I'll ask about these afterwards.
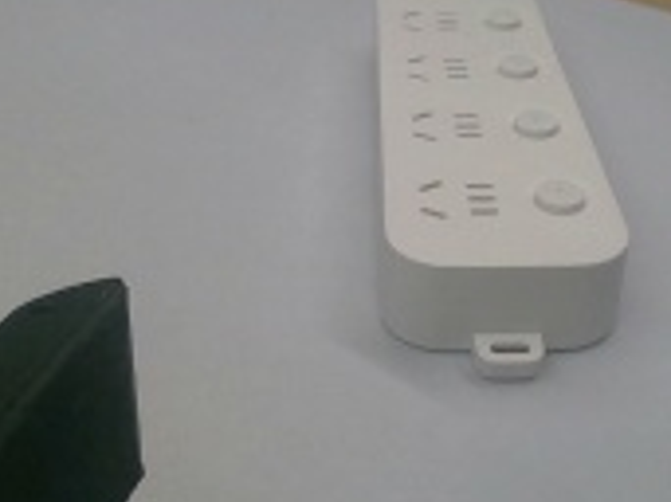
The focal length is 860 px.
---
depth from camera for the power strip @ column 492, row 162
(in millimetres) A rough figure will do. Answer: 258 millimetres
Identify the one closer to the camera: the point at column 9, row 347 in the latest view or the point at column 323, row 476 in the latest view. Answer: The point at column 9, row 347 in the latest view
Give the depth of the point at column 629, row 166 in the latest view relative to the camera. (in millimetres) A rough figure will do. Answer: 316 millimetres
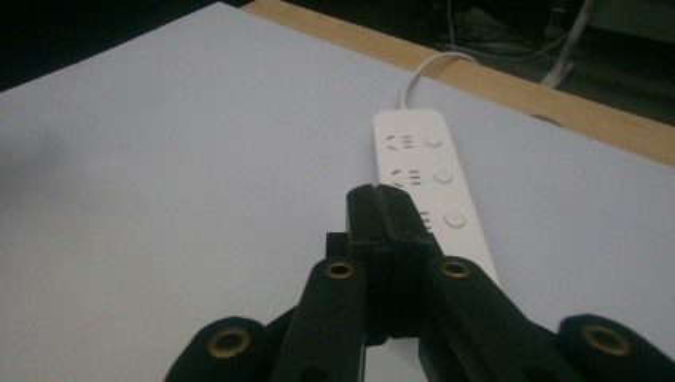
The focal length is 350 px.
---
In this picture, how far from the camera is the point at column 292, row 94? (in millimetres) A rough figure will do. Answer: 414 millimetres
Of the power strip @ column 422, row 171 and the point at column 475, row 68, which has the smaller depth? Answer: The power strip @ column 422, row 171
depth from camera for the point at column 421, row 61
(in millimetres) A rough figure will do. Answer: 480 millimetres
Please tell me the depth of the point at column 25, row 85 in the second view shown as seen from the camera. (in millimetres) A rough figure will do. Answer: 454 millimetres
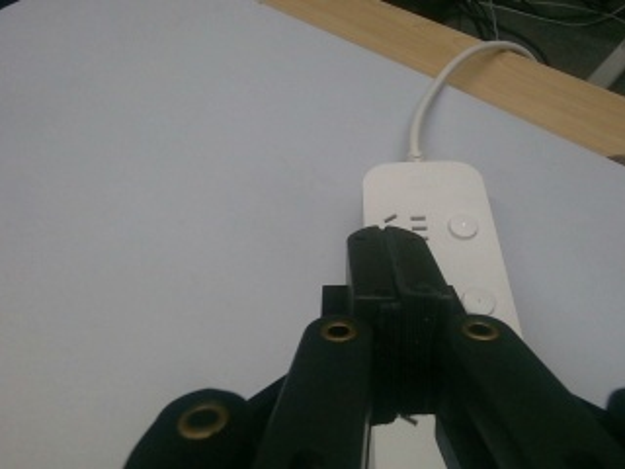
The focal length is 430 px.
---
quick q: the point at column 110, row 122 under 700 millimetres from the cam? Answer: Yes
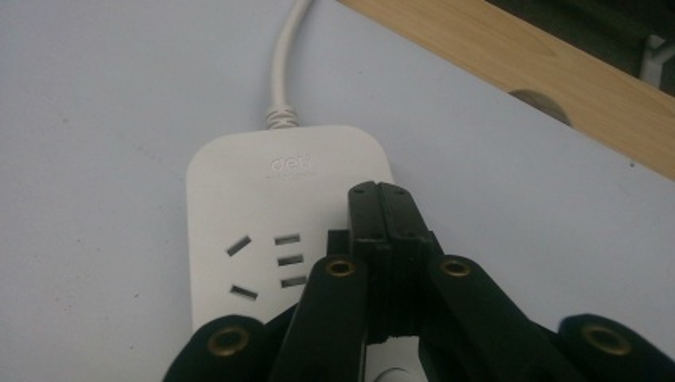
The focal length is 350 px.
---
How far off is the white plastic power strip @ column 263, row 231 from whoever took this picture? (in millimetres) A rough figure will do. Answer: 105 millimetres
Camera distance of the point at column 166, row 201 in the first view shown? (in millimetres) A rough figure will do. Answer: 299 millimetres
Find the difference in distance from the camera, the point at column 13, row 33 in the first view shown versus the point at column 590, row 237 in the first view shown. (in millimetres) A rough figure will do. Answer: 184 millimetres
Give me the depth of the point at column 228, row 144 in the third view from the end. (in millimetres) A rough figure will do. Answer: 360 millimetres
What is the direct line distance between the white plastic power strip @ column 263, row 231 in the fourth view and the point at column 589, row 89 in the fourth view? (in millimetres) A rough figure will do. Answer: 241 millimetres
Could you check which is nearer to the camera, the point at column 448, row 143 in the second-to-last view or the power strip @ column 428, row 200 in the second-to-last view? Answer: The power strip @ column 428, row 200 in the second-to-last view
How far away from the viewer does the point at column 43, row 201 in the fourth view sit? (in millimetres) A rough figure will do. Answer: 128 millimetres
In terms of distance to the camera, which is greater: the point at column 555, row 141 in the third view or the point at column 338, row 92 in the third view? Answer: The point at column 338, row 92 in the third view
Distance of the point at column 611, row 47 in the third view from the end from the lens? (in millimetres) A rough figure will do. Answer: 1628 millimetres
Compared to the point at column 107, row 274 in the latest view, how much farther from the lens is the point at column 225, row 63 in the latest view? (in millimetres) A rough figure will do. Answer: 46 millimetres
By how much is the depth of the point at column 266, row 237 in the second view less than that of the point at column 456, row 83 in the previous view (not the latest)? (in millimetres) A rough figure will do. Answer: 62 millimetres
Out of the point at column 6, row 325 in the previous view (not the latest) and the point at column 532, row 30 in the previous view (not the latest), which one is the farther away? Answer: The point at column 532, row 30 in the previous view (not the latest)
